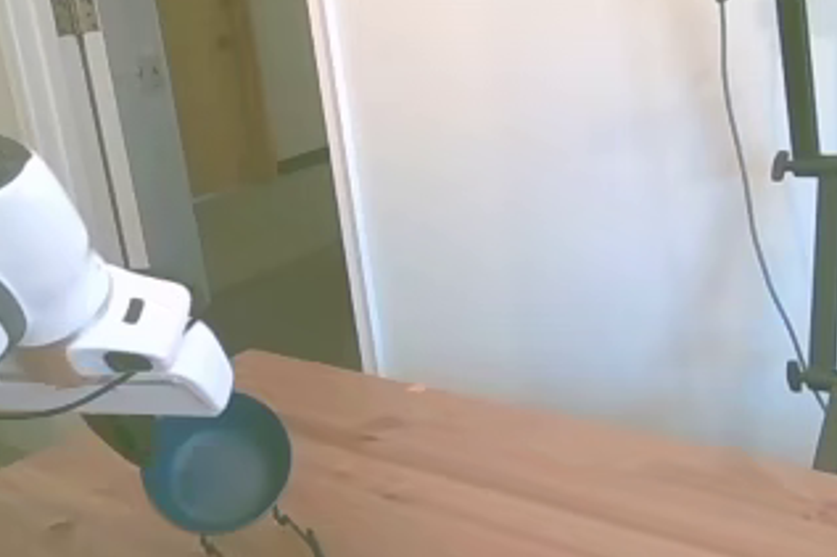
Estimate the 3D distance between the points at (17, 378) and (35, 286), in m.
0.156
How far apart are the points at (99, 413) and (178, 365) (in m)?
0.124
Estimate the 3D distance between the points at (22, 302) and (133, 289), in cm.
9.3
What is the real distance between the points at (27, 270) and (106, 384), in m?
0.149
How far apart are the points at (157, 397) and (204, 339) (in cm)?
6.0
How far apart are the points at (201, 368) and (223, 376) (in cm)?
3.3
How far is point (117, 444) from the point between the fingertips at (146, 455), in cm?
4.0
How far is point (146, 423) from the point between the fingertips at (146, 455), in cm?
5.0
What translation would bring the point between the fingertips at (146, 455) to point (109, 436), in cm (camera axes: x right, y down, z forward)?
-1.9, -2.4, -4.2
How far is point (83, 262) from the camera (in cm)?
67.9
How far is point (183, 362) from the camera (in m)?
0.725
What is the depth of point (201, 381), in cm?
73.7
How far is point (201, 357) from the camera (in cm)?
74.1
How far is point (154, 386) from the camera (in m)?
0.753
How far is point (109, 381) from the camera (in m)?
0.758
